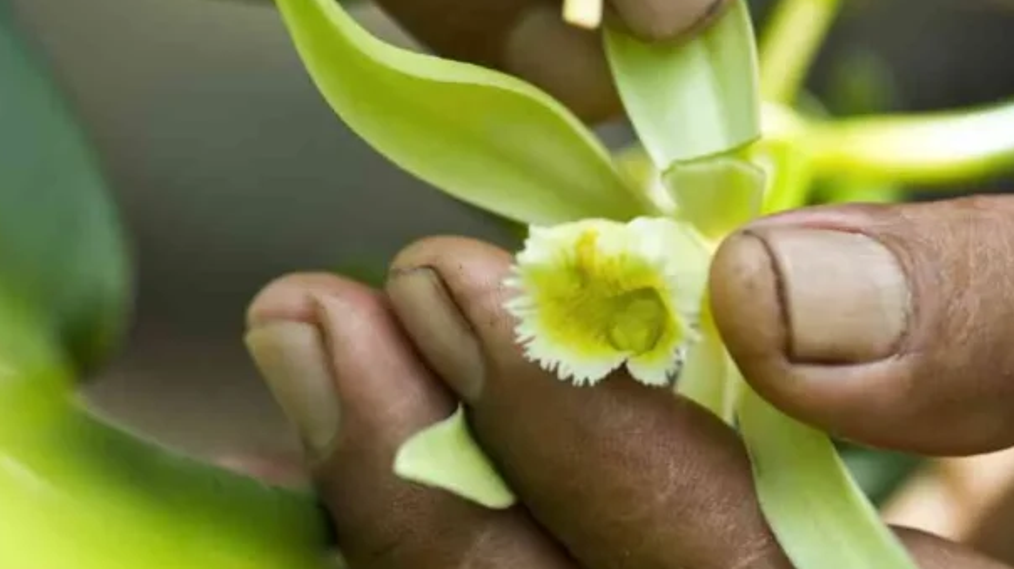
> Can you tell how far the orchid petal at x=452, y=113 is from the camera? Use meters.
Its depth is about 0.235 m.
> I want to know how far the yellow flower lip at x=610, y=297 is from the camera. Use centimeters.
It's about 23.3 cm away.
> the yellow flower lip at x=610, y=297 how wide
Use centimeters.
Maybe 1.8 cm.
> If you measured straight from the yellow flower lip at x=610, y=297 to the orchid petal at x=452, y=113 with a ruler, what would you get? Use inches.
They're about 0.9 in apart.
